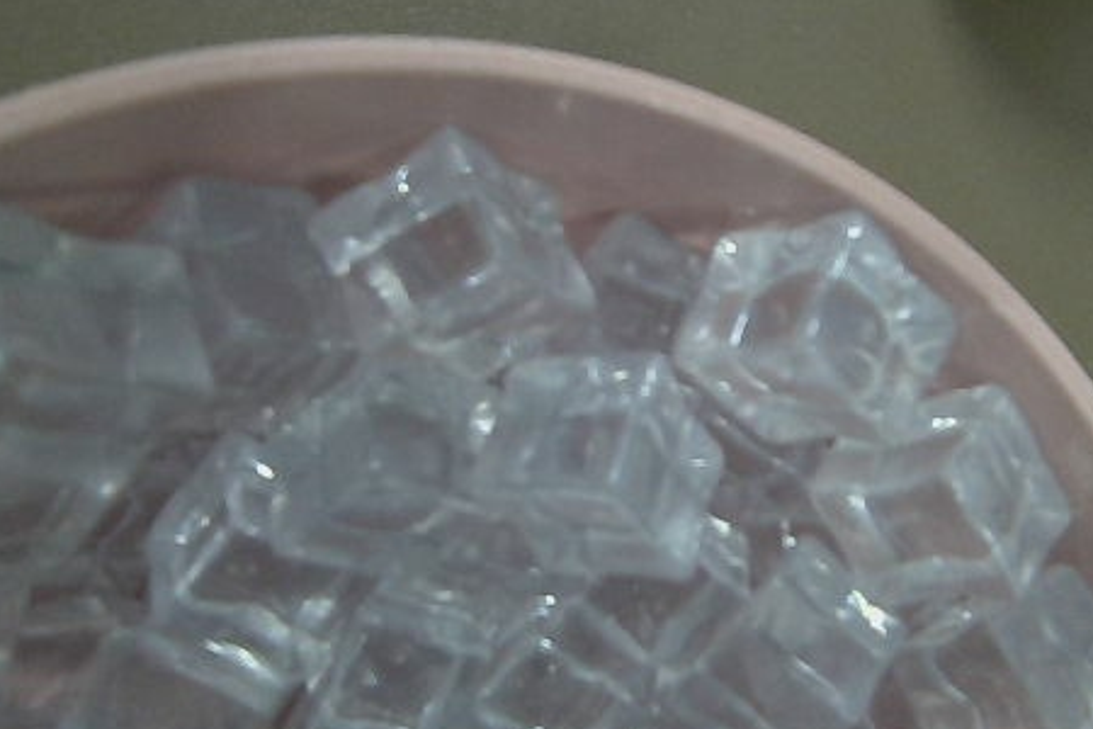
Q: How wide is the ice at pixel 810,331 from the gripper's point of view?
A: ~2.9 cm
